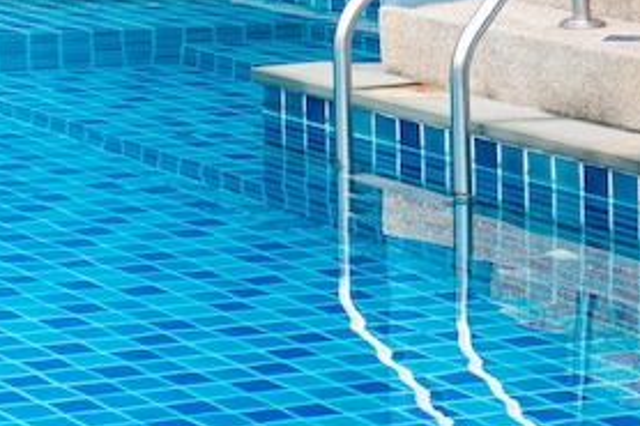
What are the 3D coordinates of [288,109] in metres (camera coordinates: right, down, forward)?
(-0.09, -0.30, 7.79)

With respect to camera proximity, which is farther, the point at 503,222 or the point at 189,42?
the point at 189,42

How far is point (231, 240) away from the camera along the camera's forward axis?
6489mm

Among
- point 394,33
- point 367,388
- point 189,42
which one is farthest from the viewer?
point 189,42

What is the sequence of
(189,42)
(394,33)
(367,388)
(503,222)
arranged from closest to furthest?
(367,388)
(503,222)
(394,33)
(189,42)

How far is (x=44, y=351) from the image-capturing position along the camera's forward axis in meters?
5.41

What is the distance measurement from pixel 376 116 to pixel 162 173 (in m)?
0.61

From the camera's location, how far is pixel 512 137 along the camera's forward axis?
22.4ft

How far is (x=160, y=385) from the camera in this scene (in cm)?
516

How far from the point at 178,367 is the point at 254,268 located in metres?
0.92

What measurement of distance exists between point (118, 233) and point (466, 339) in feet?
4.29

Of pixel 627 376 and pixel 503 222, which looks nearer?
pixel 627 376

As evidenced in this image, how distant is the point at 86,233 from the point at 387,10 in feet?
5.45

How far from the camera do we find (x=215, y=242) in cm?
646

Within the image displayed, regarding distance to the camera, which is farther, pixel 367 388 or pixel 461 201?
pixel 461 201

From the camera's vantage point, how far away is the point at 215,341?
5.50m

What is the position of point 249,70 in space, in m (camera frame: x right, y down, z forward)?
(-0.24, -0.49, 9.18)

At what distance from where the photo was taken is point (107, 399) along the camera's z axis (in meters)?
5.05

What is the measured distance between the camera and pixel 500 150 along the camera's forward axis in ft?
22.6

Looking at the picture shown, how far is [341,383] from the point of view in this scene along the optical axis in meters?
5.18

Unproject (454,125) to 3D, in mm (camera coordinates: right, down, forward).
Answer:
(334, -217, 6702)

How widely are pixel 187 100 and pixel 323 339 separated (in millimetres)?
3083

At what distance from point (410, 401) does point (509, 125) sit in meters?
1.95
